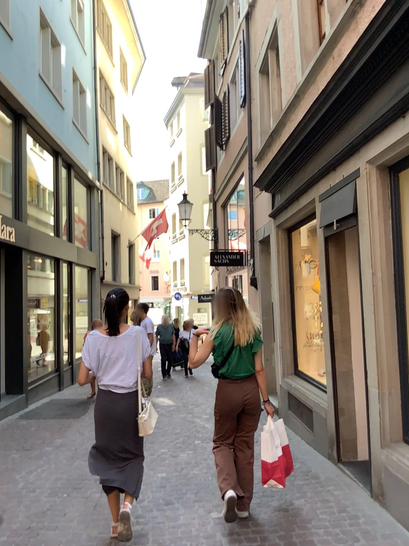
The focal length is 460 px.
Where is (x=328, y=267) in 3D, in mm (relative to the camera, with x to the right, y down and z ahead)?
(1212, -58, 4524)

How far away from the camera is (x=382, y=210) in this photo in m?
3.36

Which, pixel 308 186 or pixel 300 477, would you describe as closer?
pixel 300 477

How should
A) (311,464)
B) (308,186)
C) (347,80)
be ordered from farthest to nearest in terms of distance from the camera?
(308,186)
(311,464)
(347,80)

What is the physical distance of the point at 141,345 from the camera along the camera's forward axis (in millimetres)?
3135

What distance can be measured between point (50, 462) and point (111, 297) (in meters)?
2.60

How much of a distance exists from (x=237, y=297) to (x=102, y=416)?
1221mm

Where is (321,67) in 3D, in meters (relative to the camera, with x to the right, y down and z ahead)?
(1.01, -1.76, 3.96)

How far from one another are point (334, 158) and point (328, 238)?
2.87 feet

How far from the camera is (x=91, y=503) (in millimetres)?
3637

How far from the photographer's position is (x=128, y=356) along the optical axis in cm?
312

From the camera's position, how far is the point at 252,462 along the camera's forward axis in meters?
3.39

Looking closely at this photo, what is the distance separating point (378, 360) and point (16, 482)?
334 cm

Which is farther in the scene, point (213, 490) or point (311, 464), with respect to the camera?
point (311, 464)

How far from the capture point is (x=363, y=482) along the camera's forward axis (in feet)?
12.6

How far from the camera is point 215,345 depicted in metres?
3.29

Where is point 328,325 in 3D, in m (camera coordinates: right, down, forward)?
(1.20, 0.51, 4.49)

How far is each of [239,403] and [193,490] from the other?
106 cm

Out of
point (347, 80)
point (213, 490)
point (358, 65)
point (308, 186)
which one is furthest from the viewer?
point (308, 186)

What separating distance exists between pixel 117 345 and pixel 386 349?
1899mm

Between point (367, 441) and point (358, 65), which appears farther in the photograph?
point (367, 441)

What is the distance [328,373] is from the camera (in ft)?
14.8

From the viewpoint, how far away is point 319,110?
387cm
